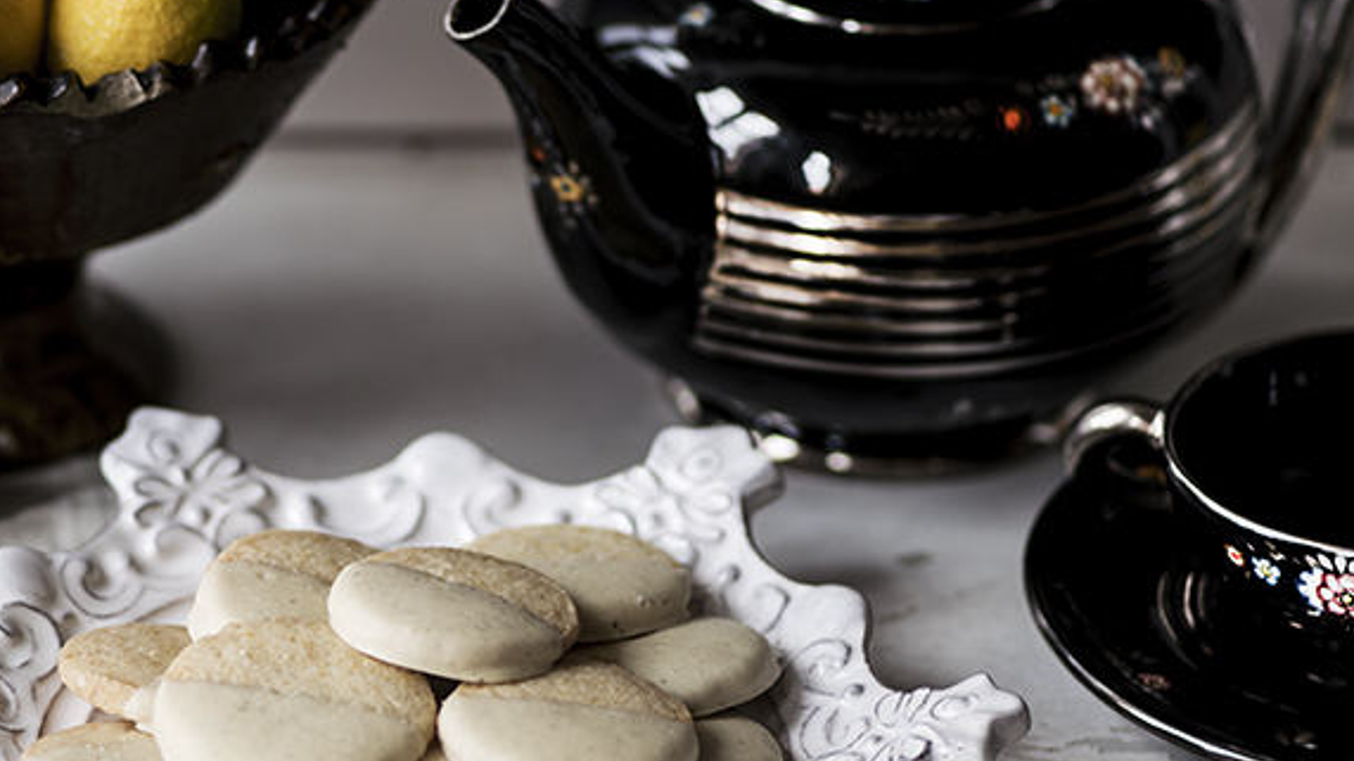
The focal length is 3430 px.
Let me know the depth of the black teapot. Tell me briefly.

Around 35.0 inches.

